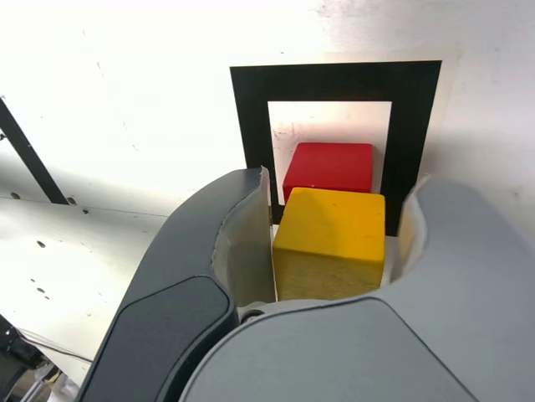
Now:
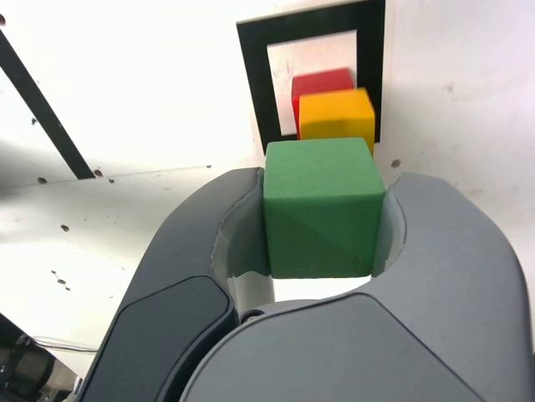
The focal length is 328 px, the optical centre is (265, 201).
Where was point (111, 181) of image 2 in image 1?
[85, 211]
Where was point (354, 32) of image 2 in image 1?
[387, 104]
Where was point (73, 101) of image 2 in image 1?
[42, 124]
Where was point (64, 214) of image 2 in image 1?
[40, 232]
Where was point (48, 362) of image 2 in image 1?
hidden
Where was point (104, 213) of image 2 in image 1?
[80, 239]
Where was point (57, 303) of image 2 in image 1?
[37, 306]
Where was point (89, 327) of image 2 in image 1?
[69, 334]
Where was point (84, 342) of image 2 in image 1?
[65, 345]
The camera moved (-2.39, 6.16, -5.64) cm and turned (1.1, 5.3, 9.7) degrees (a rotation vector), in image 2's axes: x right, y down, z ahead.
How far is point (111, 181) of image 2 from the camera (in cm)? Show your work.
Match in image 1: (85, 211)
Lens distortion: small
With the camera's turn undone = (85, 211) rotated by (-1.1, -5.3, -9.7) degrees = (48, 253)
Shift in y = 253 - 181 = 72 px
Pixels from centre = 253 - 201 = 52 px
Depth = (focal length * move down - pixels from centre * move ahead) / shift = (328 * 6.16 - 52 * (-5.64)) / 72 = (2020.48 - (-293.28)) / 72 = 2313.76 / 72 = 32.1 cm
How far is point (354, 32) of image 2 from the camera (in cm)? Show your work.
Match in image 1: (387, 104)
Lens distortion: small
With the camera's turn undone = (387, 104) rotated by (-1.1, -5.3, -9.7) degrees = (336, 97)
Shift in y = 97 - 32 = 65 px
Pixels from centre = 97 - 201 = -104 px
Depth = (focal length * move down - pixels from centre * move ahead) / shift = (328 * 6.16 - (-104) * (-5.64)) / 65 = (2020.48 - 586.56) / 65 = 1433.92 / 65 = 22.1 cm
